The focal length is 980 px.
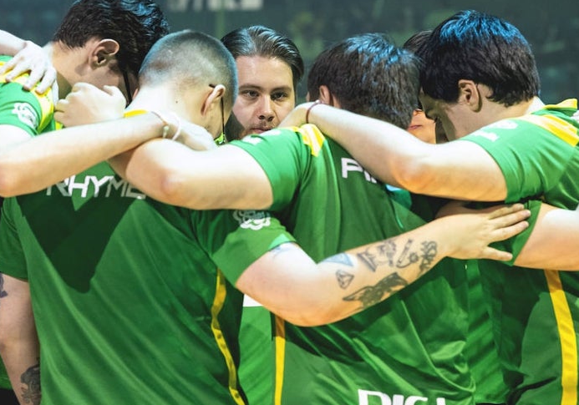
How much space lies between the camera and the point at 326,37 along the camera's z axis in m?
12.0

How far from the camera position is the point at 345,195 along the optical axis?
181cm

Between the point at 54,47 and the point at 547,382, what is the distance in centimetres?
143

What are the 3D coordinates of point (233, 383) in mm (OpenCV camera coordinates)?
(-110, 356, 1908)

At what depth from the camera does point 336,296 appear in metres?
1.65

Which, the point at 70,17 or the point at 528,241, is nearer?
the point at 528,241

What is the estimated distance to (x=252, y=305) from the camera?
7.70ft

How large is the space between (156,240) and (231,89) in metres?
0.40

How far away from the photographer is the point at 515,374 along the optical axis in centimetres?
211

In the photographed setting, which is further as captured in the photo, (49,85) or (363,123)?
(49,85)

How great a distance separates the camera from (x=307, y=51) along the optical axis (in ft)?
39.6

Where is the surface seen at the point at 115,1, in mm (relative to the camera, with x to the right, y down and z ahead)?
(-421, -487, 2391)

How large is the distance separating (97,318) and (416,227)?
0.62m

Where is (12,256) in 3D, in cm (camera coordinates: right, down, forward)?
(-58, 11, 204)

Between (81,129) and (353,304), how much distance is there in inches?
22.7

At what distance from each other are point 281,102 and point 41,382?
1.57 m

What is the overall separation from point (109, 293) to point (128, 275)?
0.16 ft

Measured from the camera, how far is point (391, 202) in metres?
1.83

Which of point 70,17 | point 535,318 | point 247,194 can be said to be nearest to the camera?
point 247,194

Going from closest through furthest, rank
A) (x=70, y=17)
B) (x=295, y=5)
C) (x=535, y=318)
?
(x=535, y=318) → (x=70, y=17) → (x=295, y=5)

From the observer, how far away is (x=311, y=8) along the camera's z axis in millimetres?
12198

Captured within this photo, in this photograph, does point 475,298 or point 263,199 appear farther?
point 475,298

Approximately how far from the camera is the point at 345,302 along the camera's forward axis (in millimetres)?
1659
